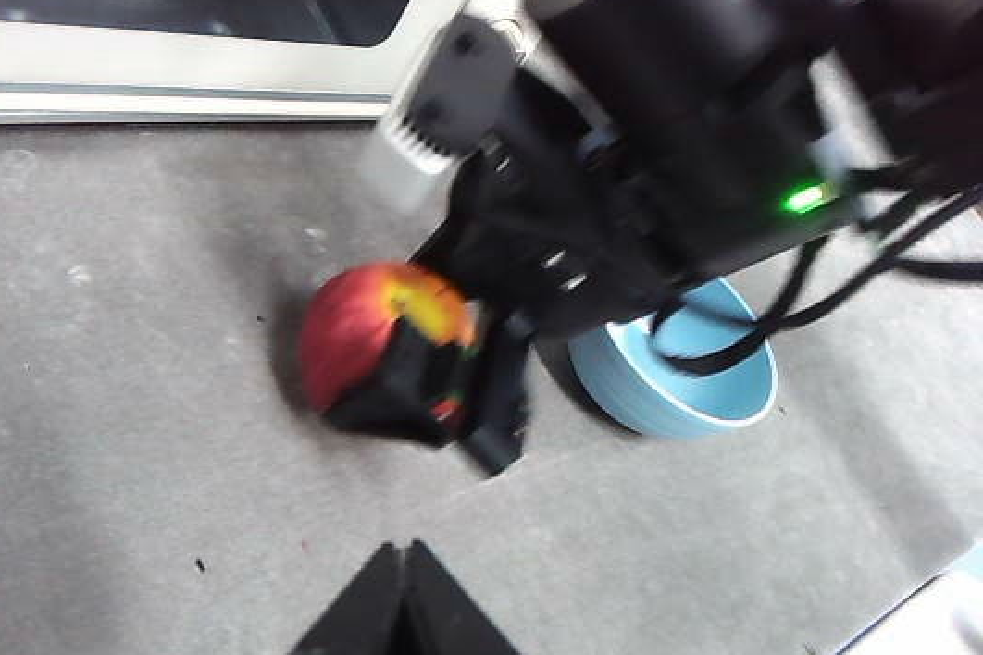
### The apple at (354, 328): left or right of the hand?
Left

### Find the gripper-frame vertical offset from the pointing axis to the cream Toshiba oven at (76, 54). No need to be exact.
Up 68 mm

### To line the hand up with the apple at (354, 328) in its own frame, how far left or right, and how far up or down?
Left 20 mm and down 27 mm

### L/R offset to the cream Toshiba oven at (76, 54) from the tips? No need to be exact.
Left 138 mm

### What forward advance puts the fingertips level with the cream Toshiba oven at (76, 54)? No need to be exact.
About 269 mm

